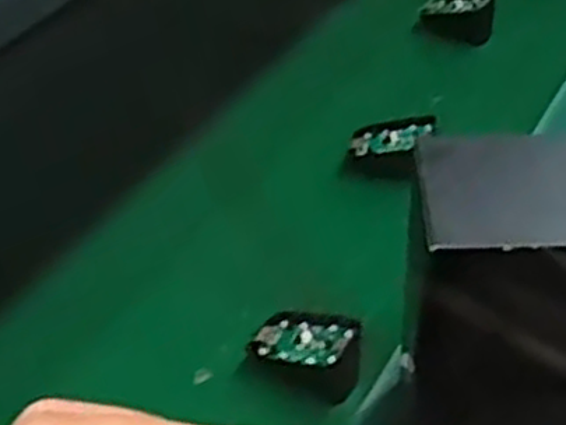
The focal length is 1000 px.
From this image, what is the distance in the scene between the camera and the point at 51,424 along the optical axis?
0.625ft

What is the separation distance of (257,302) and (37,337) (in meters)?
0.151

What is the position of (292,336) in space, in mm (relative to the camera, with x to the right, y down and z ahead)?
(6, 75, 611)

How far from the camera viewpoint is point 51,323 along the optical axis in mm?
696

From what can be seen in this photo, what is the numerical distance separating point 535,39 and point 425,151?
521 millimetres

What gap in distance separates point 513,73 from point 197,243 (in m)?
0.421

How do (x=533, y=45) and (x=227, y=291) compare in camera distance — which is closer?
(x=227, y=291)

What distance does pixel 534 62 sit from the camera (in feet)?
3.103

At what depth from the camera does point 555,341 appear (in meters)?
0.521

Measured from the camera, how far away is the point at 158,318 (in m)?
0.668

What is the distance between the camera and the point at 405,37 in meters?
0.939

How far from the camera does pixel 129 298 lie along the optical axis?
0.684 metres

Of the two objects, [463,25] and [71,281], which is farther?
[463,25]

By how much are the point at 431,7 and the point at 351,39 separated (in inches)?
3.21

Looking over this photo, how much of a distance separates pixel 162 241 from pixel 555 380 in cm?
29.0

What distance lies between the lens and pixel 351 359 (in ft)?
1.980

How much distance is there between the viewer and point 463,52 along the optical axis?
915mm

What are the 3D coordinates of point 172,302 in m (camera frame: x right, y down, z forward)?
(-0.072, 0.059, 0.669)

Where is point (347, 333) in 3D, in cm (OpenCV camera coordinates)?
(3.8, 7.1, 59.2)

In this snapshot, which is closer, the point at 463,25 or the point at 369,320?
the point at 369,320

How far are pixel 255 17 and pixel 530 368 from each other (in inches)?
56.40
